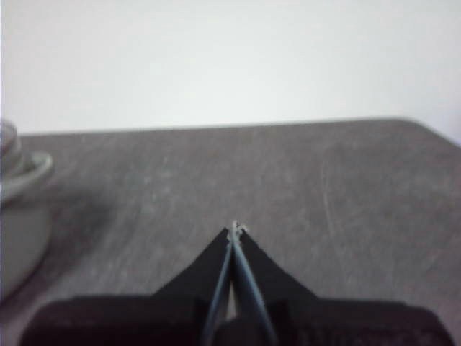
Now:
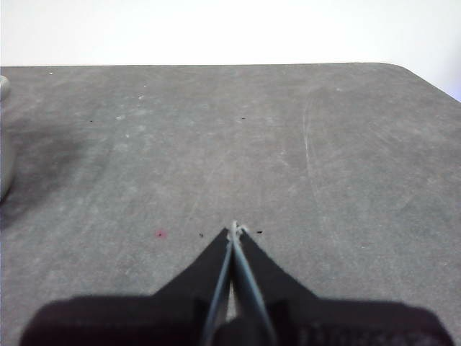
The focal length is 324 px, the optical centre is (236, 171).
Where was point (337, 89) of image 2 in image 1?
[352, 146]
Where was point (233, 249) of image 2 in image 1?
on the gripper
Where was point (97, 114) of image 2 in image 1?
[126, 177]
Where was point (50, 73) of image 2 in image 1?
[83, 139]
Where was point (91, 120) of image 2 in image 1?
[120, 183]
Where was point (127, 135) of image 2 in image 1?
[153, 196]
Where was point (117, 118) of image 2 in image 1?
[144, 180]
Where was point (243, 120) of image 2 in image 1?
[262, 178]
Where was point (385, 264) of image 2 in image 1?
hidden
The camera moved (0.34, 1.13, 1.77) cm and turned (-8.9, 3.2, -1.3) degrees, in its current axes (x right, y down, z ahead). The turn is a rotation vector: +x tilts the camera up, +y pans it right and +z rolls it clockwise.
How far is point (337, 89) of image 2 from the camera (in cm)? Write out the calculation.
In image 1: (352, 146)
Lens distortion: small
With the camera's turn undone = (352, 146) rotated by (8.9, -3.2, 1.3) degrees = (336, 98)
Parallax in y = 98 - 89 = 9 px, too small to triangulate
Estimated depth ~ 60.0 cm
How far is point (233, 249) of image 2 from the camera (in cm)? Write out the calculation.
In image 1: it moves with the camera, so can't triangulate
Estimated depth ~ 10.9 cm
